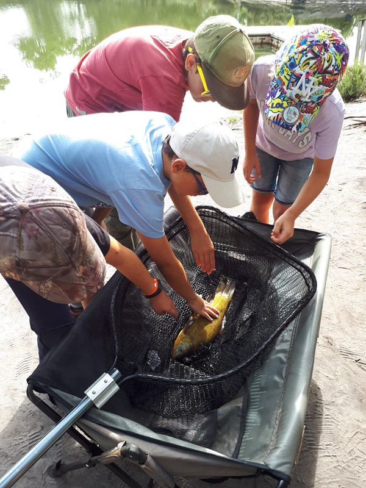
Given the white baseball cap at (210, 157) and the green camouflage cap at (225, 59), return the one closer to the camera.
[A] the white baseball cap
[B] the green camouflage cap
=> [A] the white baseball cap
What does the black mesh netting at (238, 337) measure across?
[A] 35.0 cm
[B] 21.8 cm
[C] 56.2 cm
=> [C] 56.2 cm
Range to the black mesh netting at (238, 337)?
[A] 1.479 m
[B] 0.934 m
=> [A] 1.479 m
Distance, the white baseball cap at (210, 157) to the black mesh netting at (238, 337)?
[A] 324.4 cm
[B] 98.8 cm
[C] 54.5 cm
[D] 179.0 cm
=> [C] 54.5 cm
